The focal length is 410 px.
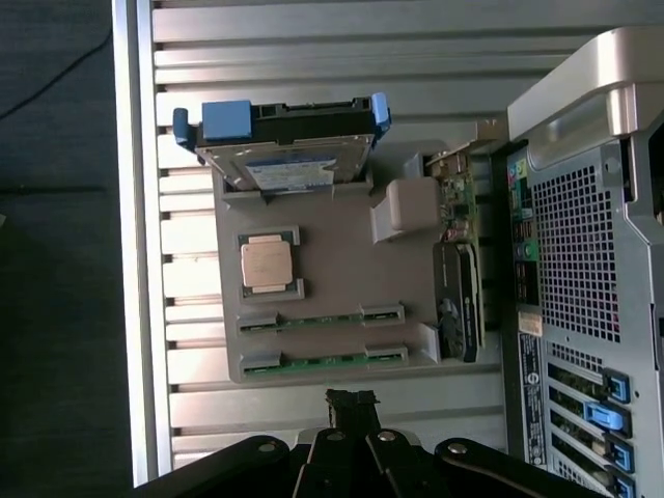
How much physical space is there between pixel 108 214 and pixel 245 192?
1.073 metres

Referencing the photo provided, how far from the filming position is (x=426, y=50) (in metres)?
0.390

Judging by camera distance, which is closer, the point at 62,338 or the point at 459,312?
the point at 459,312

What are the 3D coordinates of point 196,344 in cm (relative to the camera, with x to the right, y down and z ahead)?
(-12.5, 8.4, 37.7)

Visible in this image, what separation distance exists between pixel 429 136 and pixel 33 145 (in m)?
1.325

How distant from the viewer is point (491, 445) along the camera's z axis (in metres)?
0.378

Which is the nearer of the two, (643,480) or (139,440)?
(643,480)

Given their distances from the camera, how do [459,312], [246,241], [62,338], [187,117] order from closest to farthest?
[187,117] < [459,312] < [246,241] < [62,338]

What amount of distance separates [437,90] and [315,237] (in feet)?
0.599

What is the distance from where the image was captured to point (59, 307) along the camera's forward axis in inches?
47.59

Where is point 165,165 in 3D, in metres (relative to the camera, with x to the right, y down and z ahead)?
(-0.154, -0.082, 0.378)

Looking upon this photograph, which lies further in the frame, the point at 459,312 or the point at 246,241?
the point at 246,241

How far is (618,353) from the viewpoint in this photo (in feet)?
0.795

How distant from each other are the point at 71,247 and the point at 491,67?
1257 mm

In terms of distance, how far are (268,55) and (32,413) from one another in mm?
1338

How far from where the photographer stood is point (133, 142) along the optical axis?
14.90 inches

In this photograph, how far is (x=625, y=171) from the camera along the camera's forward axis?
0.769 ft

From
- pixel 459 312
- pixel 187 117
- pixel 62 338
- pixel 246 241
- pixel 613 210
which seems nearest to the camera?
pixel 187 117

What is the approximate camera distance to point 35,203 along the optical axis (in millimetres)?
1220

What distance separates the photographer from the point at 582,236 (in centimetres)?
27.1

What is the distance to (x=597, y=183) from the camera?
0.253 metres

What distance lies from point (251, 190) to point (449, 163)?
0.160m

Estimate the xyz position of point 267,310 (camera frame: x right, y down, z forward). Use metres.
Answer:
(-0.058, 0.051, 0.369)
